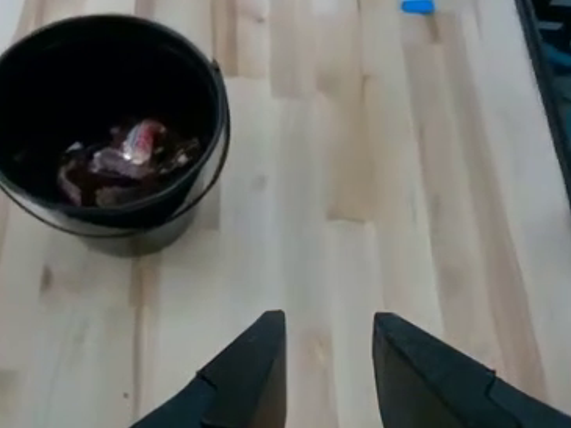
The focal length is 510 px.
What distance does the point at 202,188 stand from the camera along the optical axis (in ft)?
1.056

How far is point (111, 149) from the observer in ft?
1.135

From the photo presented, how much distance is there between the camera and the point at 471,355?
0.391 meters

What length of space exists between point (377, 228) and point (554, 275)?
0.159 metres

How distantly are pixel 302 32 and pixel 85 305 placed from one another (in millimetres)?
331

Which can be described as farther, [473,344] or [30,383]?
[473,344]

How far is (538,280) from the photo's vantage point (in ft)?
1.403

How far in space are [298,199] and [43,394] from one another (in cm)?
24.2

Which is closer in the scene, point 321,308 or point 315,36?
point 321,308

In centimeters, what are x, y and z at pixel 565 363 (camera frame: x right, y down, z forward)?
(22.5, 12.0, 39.8)

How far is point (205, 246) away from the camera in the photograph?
15.84 inches

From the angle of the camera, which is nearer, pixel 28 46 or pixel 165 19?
pixel 28 46

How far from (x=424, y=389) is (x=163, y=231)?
0.321 meters

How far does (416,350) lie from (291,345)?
0.993ft

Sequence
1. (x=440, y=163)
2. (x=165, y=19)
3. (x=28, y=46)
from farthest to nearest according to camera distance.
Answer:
(x=165, y=19), (x=440, y=163), (x=28, y=46)

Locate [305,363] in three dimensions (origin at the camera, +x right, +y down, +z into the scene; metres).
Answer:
(0.015, 0.112, 0.372)

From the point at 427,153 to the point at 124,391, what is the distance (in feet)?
1.071

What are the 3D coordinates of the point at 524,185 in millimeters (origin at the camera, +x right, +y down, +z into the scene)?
(221, -26, 469)

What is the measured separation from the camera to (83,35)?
345 millimetres

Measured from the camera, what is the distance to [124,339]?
1.191 feet

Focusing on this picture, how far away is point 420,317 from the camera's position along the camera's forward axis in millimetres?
399

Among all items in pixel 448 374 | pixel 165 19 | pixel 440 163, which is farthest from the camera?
pixel 165 19

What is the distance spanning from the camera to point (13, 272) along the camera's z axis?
14.71 inches
